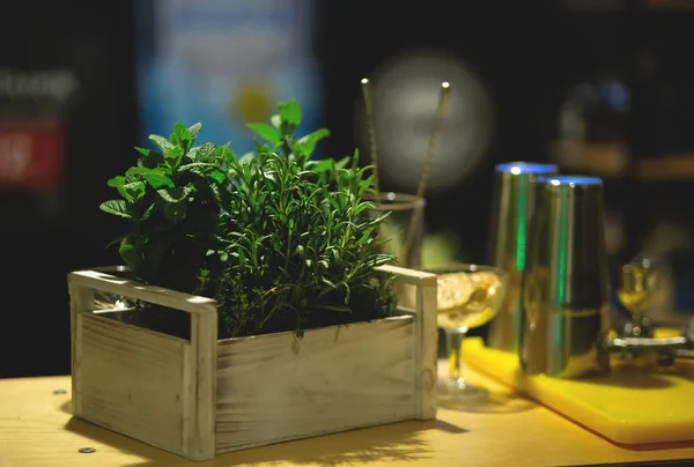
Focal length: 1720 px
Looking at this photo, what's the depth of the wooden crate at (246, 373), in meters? 1.50 meters.
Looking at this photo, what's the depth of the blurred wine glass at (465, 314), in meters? 1.69 meters.
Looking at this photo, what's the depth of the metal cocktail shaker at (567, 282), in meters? 1.70 meters.
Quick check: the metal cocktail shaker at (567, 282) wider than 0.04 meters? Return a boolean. True
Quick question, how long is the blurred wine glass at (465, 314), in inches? 5 inches.
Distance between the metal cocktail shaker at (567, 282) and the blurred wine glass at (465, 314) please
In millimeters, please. 106 millimeters.
